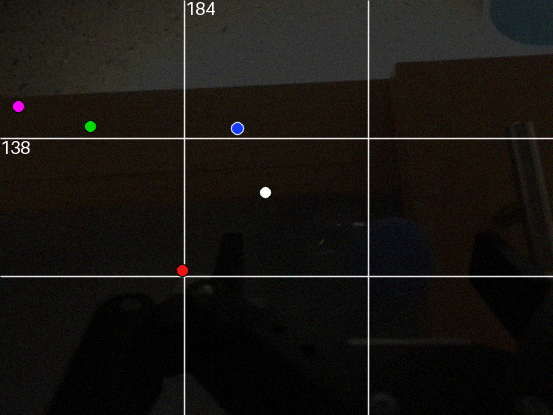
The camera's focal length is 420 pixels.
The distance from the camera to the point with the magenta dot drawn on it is 243 millimetres.
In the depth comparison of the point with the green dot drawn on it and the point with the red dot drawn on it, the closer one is the point with the green dot drawn on it.
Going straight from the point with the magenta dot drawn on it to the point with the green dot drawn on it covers 44 millimetres.
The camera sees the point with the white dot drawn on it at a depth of 232 millimetres.
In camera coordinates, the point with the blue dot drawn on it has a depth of 238 millimetres.
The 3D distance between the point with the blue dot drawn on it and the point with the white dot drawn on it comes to 40 millimetres.
